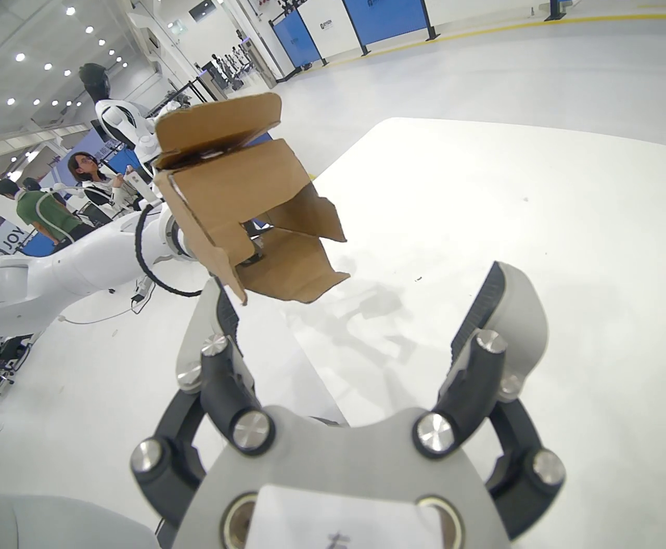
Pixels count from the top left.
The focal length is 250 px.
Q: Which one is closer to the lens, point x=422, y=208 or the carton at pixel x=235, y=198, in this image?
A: That's the carton at pixel x=235, y=198.
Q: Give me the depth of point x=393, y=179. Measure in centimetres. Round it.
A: I'd estimate 56 cm.
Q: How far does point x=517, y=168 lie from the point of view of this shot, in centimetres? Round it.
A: Depth: 42 cm.
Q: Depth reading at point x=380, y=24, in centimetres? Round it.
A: Looks like 344 cm.
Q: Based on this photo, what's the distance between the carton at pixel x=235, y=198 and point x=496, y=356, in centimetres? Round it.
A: That's roughly 15 cm.
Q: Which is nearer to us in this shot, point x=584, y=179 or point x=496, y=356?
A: It looks like point x=496, y=356 is nearer.
